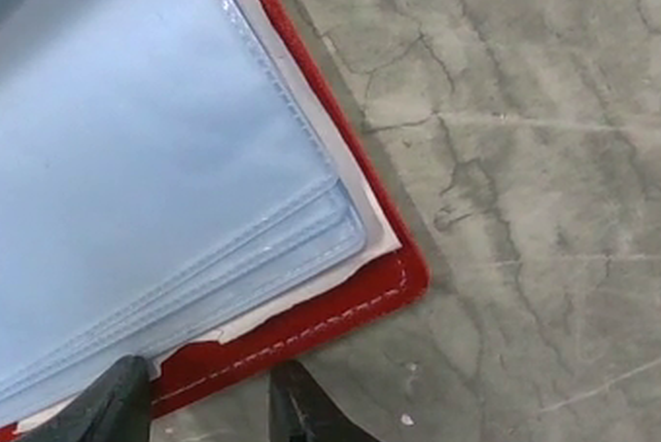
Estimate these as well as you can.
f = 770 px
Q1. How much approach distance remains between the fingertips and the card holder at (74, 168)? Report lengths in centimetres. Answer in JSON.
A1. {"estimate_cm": 1.8}

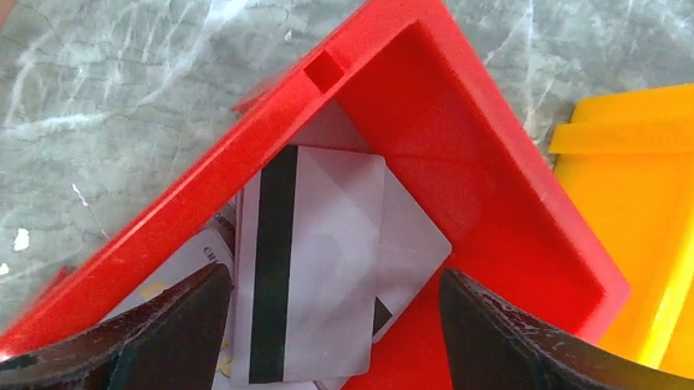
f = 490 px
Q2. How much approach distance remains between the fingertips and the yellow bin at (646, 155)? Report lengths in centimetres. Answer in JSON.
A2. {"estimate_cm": 5.5}

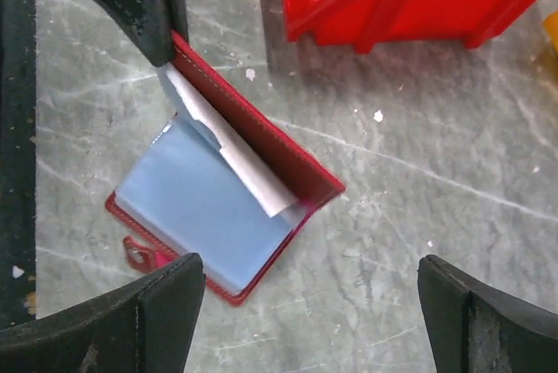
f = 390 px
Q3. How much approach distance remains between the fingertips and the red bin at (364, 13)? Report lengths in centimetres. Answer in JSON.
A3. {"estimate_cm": 16.3}

